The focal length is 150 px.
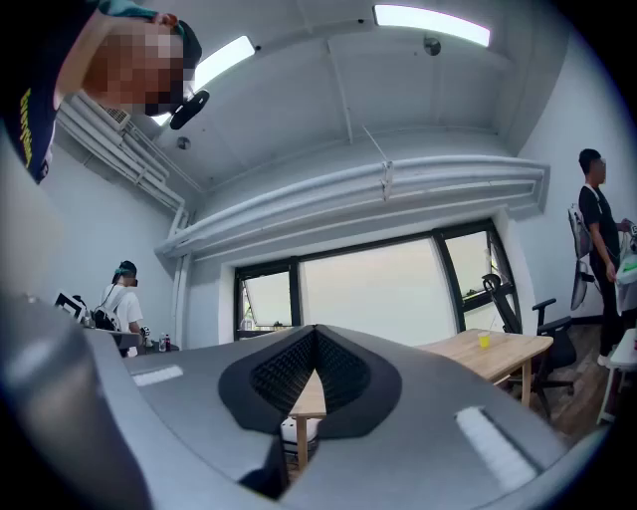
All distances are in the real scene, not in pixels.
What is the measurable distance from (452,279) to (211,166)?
3550 mm

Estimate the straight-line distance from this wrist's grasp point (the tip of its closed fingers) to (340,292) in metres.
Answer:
1.566

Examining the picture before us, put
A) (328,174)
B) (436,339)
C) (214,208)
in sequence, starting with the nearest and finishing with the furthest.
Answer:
1. (328,174)
2. (436,339)
3. (214,208)

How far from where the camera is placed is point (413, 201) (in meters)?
1.339

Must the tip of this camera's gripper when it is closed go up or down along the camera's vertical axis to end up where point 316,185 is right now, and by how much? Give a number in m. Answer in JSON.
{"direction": "up", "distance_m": 0.539}

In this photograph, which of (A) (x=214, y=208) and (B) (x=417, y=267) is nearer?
(B) (x=417, y=267)

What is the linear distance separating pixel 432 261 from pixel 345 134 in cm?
195.3

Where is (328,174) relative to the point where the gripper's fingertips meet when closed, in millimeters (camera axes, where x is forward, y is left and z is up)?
(932, -88, 621)

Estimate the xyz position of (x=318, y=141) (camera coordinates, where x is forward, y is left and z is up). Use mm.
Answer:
(1837, -13, 1539)

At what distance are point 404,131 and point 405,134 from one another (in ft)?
0.281

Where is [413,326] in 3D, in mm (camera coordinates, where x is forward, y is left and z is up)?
(1274, -962, -752)

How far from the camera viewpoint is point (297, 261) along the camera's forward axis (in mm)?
1773

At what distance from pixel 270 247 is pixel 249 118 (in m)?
1.677

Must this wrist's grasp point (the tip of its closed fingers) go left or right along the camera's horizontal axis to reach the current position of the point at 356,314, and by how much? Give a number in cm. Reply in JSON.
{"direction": "right", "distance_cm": 41.2}

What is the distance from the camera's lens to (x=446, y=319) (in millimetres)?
1187

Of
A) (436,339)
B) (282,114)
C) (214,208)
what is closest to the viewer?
(436,339)

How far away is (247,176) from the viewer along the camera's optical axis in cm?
205.2

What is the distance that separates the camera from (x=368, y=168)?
0.967 meters

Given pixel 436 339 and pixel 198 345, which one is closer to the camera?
pixel 436 339

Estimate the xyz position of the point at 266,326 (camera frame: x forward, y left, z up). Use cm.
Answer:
(186.5, 70.5, -101.6)

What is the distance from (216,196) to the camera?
214.3 centimetres

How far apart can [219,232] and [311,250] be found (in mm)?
1048

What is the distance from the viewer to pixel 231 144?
5.528 ft

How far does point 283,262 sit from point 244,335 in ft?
3.513

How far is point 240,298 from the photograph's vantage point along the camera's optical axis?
187.3 centimetres

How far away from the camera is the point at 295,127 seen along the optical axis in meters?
1.625

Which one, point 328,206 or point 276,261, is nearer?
point 328,206
